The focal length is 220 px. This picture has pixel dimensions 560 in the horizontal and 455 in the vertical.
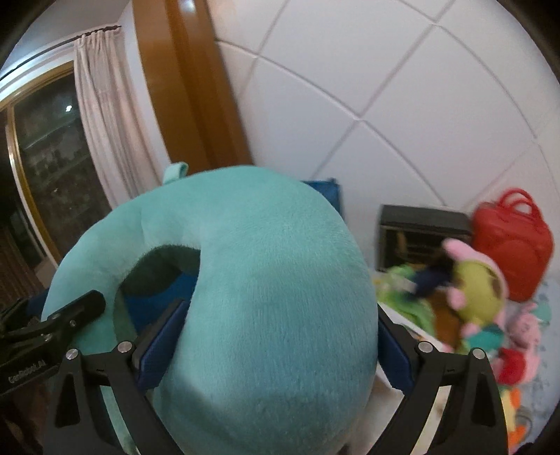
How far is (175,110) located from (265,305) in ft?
3.03

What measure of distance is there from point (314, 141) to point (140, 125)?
131.4cm

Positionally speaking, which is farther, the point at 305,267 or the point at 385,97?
the point at 385,97

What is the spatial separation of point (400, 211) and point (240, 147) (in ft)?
1.94

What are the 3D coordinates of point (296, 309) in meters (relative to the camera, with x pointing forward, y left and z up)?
(0.079, -0.008, -0.027)

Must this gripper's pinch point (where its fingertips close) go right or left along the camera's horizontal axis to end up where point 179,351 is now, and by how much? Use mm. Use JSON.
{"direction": "left", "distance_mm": 46}

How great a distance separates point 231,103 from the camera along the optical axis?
2.186ft

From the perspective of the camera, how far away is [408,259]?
0.52 metres

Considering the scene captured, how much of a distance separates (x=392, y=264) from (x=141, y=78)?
5.642 feet

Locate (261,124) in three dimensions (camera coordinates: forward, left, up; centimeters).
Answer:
(72.0, 5.3, 42.1)

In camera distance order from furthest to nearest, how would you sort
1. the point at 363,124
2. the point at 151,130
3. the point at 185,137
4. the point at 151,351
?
1. the point at 151,130
2. the point at 185,137
3. the point at 363,124
4. the point at 151,351

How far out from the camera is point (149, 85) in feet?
2.25

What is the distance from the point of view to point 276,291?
0.08 meters

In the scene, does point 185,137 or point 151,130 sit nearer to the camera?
point 185,137

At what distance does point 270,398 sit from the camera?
0.203 ft

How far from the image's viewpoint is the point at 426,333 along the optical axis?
0.24 meters

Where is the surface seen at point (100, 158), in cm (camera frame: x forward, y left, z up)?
(94.5, 110.8, 50.5)

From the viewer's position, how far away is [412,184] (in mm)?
546

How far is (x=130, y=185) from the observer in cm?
116.6

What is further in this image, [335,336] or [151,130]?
[151,130]

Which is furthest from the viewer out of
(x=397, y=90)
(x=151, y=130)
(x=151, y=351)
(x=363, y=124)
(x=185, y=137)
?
(x=151, y=130)

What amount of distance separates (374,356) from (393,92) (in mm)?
636

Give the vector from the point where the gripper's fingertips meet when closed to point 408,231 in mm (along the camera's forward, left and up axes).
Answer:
(356, -343, 54)

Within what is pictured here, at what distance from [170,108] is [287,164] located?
0.56 meters

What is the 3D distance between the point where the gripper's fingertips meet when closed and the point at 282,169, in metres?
0.73

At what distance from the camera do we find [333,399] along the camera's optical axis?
0.210 ft

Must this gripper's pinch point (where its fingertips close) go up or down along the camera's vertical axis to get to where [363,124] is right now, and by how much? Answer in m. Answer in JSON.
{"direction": "up", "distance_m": 0.373}
